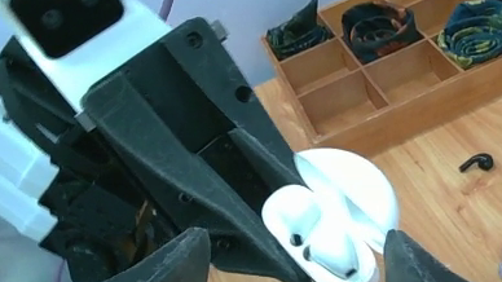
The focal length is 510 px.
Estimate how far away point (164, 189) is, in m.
0.226
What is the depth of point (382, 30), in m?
0.612
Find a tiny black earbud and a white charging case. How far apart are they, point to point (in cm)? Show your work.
Tiny black earbud: pixel (483, 159), depth ≈ 48.7 cm
White charging case: pixel (344, 211), depth ≈ 16.7 cm
Difference in the image plane ≈ 15.4 cm
Depth difference = 48.7 - 16.7 = 32.0 cm
Total distance = √(difference in the image plane² + depth difference²) = √(15.4² + 32.0²) = 35.5 cm
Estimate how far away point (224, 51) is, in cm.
22.3
